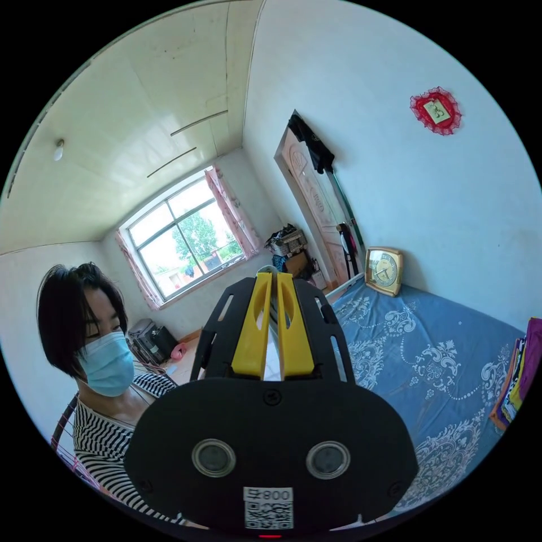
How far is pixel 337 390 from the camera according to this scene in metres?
0.046

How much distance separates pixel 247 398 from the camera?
0.144ft

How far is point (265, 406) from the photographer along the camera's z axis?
42 millimetres

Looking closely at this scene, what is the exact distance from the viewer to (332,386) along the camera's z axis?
4.7cm

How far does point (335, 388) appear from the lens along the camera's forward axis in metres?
0.047

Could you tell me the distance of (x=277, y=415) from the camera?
0.040 meters

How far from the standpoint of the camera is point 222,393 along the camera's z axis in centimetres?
4.4
